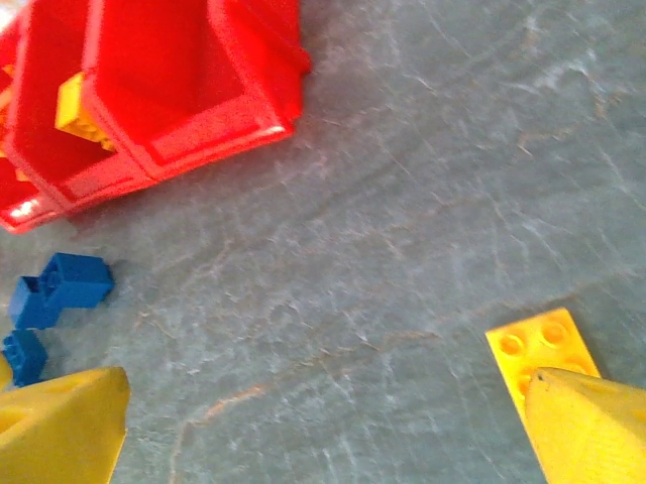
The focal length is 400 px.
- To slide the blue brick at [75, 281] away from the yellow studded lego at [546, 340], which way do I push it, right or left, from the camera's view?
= left
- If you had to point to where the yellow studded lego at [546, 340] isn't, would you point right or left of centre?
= left
